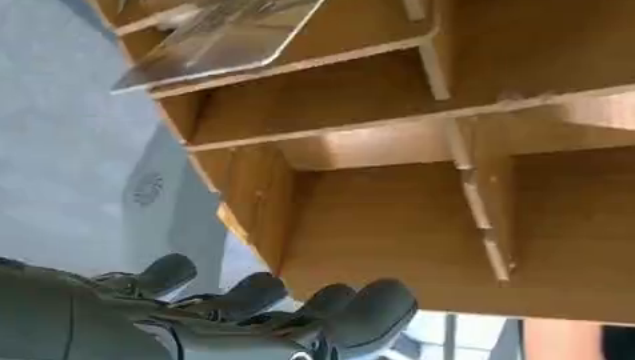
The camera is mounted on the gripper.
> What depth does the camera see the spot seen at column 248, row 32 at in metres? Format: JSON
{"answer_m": 0.134}
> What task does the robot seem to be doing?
Reaching toward a wooden shelf unit
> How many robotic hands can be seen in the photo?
There is one robotic hand.
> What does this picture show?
A dark robotic hand is in front of a brown wooden shelf unit with open compartments, with a clear flat panel sticking out of it and a grey surface to the left.
